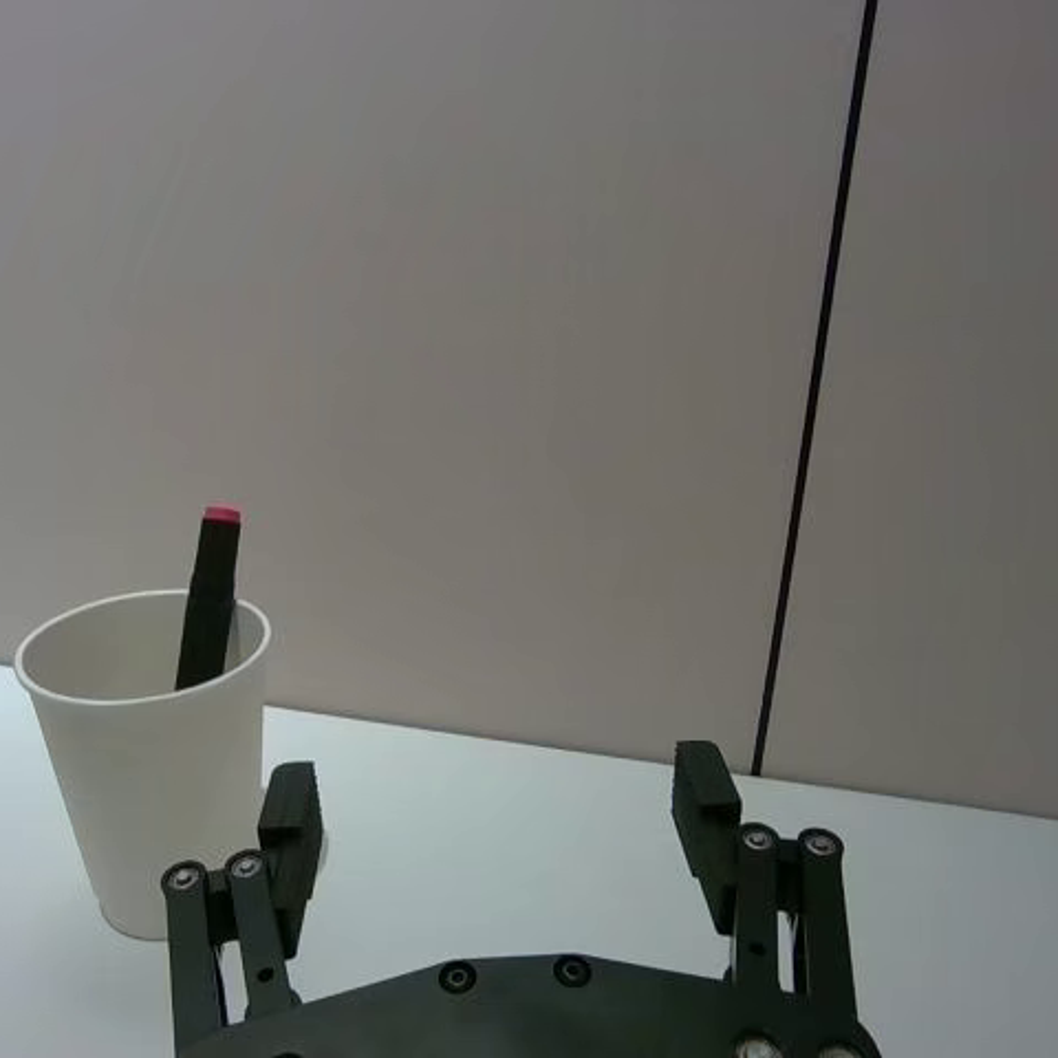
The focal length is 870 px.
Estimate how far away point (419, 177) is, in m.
0.38
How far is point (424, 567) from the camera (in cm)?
44.7
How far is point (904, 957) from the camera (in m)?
0.32
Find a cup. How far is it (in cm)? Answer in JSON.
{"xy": [155, 761], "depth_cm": 28.9}
